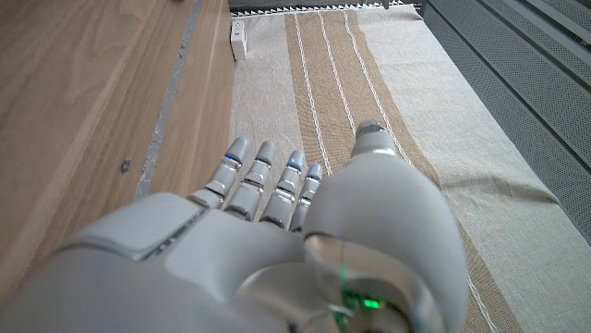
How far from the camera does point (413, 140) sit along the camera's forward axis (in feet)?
1.945

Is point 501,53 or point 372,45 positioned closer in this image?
point 372,45

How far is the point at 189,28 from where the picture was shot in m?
0.407

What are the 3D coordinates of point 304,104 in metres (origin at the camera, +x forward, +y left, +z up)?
(0.672, -0.016, 0.210)

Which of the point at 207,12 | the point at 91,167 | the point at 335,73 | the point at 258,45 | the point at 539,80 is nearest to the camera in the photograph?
the point at 91,167

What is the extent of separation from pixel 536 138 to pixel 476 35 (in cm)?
73.4

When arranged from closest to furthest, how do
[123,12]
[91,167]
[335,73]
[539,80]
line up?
[91,167]
[123,12]
[335,73]
[539,80]

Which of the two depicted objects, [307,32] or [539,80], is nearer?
[307,32]

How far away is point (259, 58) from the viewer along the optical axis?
788mm

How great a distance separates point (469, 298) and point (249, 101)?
731 millimetres

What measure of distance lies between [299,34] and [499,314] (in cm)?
98.2

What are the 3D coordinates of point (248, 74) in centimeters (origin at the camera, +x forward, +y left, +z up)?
(74.8, 18.4, 33.3)

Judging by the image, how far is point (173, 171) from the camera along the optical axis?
30.2 cm

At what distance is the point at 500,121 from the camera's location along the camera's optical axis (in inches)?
48.42

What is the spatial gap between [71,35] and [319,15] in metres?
0.967

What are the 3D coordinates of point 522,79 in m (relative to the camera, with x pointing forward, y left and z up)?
(1.120, -1.213, 0.475)

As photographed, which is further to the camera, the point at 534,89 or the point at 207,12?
the point at 534,89

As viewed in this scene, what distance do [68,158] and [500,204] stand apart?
0.754 m

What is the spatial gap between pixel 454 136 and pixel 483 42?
121.7cm

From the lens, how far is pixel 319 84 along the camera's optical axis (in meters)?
0.713

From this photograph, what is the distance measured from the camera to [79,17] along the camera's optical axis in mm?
179

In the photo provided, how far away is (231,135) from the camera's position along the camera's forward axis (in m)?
0.618

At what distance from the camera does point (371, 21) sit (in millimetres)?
888
